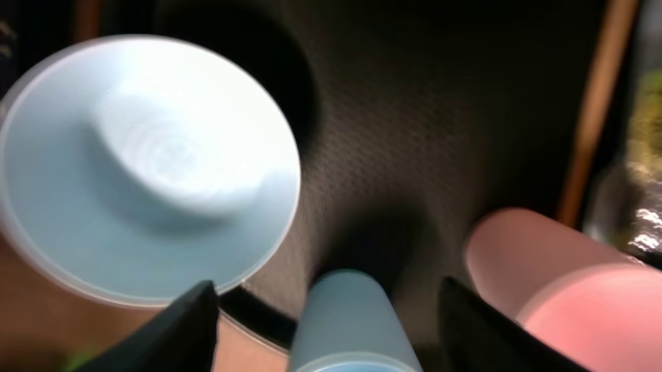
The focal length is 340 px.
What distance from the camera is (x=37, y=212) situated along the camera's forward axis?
13.8 cm

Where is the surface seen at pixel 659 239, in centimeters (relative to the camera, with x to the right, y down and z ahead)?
(19.4, 3.2, 19.5)

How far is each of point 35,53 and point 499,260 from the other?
10.63 inches

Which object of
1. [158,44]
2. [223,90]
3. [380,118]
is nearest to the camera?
[158,44]

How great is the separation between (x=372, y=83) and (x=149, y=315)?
226 mm

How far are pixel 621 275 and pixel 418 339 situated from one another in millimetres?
149

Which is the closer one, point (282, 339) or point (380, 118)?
point (380, 118)

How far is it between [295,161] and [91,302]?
199 millimetres

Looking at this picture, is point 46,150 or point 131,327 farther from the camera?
point 131,327

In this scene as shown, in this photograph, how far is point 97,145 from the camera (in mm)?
167

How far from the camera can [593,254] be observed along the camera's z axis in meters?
0.142

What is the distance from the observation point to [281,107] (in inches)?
7.53

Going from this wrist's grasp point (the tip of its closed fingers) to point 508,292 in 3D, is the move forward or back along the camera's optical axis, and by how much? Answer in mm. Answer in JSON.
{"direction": "forward", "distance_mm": 60}

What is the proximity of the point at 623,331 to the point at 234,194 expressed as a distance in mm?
201

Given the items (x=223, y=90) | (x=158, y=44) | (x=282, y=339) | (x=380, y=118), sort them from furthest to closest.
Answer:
(x=282, y=339) > (x=380, y=118) > (x=223, y=90) > (x=158, y=44)

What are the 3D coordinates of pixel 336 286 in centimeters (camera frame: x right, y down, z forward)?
(0.6, 6.4, 20.9)

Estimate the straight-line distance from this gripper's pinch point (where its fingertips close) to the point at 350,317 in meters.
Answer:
0.086

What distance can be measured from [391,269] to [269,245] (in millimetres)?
96

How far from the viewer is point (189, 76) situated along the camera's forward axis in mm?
160

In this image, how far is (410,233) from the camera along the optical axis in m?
0.219

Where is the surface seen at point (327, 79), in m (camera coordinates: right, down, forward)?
(0.000, -0.058, 0.186)

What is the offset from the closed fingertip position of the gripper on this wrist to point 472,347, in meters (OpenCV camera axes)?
(0.033, 0.002, -0.020)

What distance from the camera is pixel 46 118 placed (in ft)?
0.444

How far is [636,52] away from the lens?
180mm

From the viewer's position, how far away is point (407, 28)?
0.584ft

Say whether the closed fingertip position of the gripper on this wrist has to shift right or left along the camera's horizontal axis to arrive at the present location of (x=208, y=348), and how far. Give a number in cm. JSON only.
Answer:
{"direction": "left", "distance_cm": 3.1}
